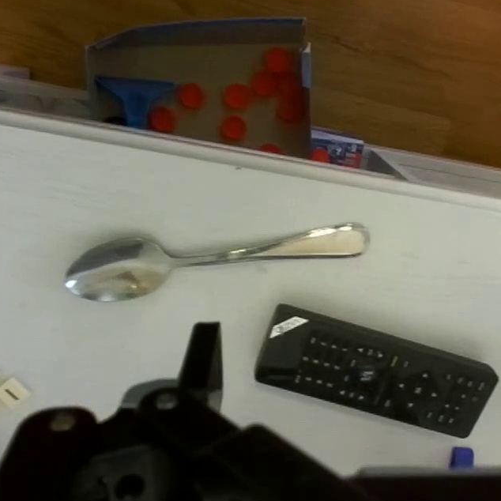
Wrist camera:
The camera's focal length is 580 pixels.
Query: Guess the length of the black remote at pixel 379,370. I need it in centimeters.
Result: 15.8 centimeters
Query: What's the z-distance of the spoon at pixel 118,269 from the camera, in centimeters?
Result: 36.3 centimeters
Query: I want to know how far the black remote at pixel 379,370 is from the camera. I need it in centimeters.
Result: 39.0 centimeters
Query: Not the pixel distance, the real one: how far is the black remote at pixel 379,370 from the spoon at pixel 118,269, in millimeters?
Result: 183 millimeters
